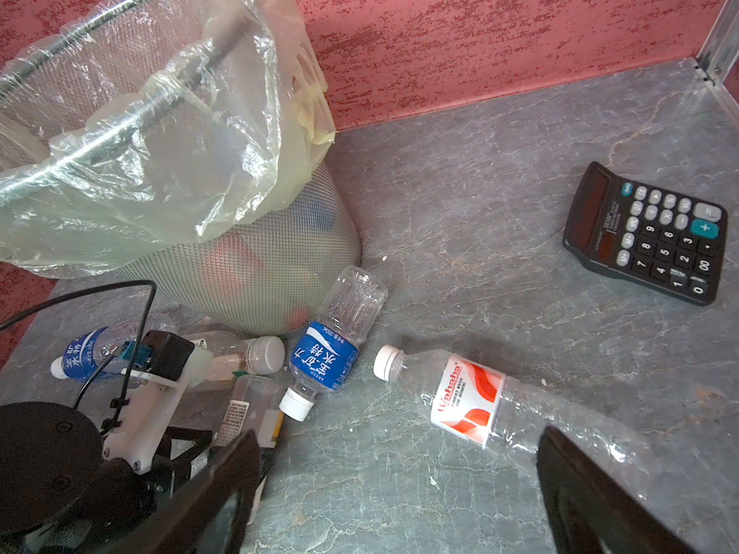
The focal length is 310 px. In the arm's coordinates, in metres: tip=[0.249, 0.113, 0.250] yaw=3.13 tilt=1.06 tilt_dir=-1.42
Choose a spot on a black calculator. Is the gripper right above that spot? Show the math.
Black calculator: at (647, 235)
Where the gripper would land: (465, 469)
Offset right in the picture: about 0.217 m
Offset up in the picture: about 0.194 m
Picture right, in the arm's axes = (cos(yaw), sin(yaw)) = (cos(3.13), sin(3.13)) = (-1.000, 0.012)
Picture up, in the arm's axes = (-sin(yaw), cos(yaw)) = (-0.012, -1.000)
Move = offset right * picture right + offset up * picture up = 0.217 * (-1.000, 0.012) + 0.194 * (-0.012, -1.000) = (-0.219, -0.191) m
New position = tip + move = (0.249, 0.113) + (-0.219, -0.191) = (0.030, -0.078) m
Length of the move = sqrt((-0.219)^2 + (-0.191)^2) = 0.291 m
Lined up (within 0.02 m)? 0.291 >= 0.02, so no
